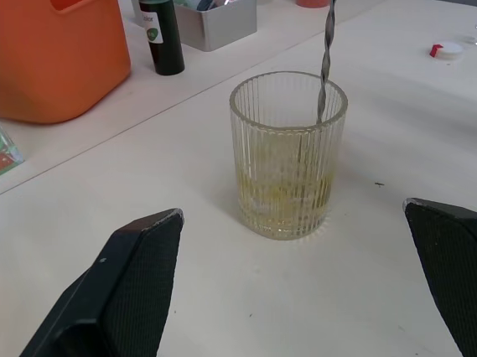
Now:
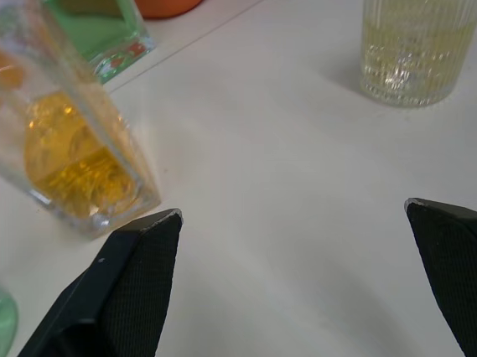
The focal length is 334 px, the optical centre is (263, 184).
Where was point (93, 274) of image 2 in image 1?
on the gripper
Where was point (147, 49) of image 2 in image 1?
[15, 163]
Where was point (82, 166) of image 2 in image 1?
out of view
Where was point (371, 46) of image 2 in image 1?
[245, 188]
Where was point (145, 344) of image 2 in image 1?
on the gripper
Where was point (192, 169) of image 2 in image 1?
hidden
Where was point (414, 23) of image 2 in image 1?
[279, 173]
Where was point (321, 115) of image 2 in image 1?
[198, 252]
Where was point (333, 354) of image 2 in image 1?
out of view
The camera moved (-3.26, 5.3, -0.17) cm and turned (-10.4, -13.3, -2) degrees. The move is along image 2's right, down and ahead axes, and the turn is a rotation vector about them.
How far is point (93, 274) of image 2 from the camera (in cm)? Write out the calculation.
In image 1: it moves with the camera, so can't triangulate
Depth by eye ≈ 6.3 cm
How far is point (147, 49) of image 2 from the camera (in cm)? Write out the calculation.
In image 1: (15, 163)
Lens distortion: small
Corrected for the turn = (15, 163) rotated by (10.4, 13.3, 2) degrees = (116, 101)
Shift in y = 101 − 49 = 52 px
Pixels from centre = 101 − 184 = -83 px
Depth = (focal length × move down − pixels from centre × move ahead) ÷ shift = (334 × 5.3 − (-83) × (-0.17)) ÷ 52 = (1770.2 − 14.11) ÷ 52 = 1756.09 ÷ 52 = 33.8 cm
